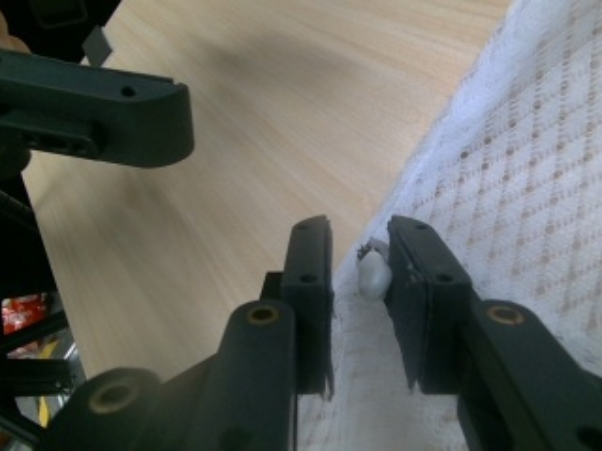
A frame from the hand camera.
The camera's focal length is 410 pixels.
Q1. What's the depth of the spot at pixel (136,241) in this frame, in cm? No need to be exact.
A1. I'd estimate 21 cm.

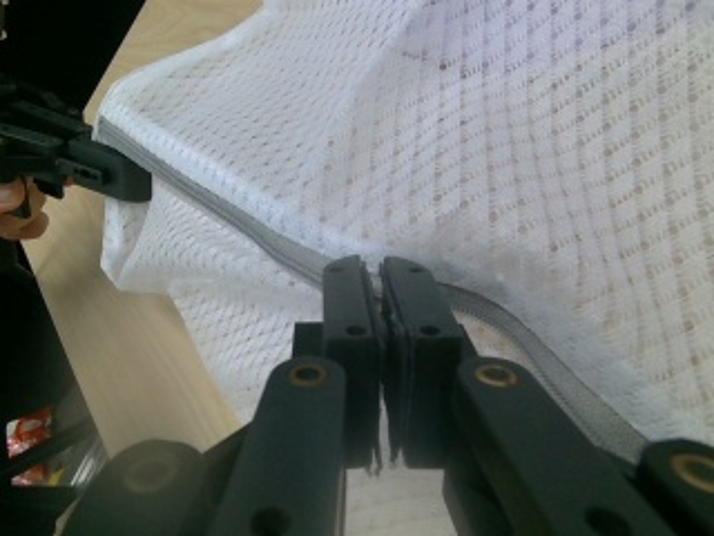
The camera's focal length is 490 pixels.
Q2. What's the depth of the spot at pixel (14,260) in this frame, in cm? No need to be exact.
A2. I'd estimate 25 cm.

